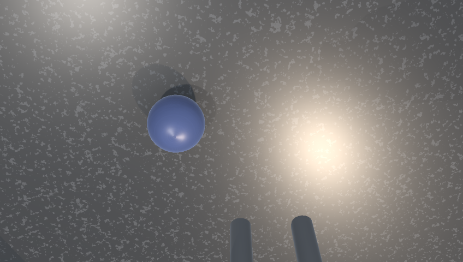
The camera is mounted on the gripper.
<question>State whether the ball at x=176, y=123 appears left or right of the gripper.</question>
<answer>left</answer>
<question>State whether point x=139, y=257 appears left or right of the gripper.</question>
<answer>left</answer>
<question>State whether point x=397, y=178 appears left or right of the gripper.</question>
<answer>right</answer>
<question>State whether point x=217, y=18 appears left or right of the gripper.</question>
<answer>left</answer>
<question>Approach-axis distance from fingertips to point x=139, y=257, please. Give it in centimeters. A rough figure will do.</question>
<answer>15 cm</answer>
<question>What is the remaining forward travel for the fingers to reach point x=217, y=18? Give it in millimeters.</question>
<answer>155 mm</answer>
